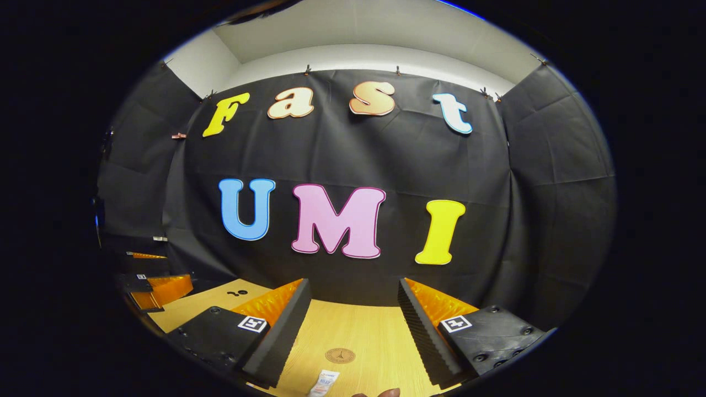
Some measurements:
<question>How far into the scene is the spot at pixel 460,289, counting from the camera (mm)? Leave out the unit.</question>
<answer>642</answer>
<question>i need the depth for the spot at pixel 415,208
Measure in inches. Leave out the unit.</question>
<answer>25.9</answer>
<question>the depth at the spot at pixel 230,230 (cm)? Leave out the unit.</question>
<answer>68.0</answer>
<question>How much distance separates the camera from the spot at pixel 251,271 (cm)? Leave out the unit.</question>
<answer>73.6</answer>
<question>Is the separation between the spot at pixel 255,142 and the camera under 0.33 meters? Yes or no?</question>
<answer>no</answer>
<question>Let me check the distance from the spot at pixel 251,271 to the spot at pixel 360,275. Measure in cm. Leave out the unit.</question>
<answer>55.9</answer>
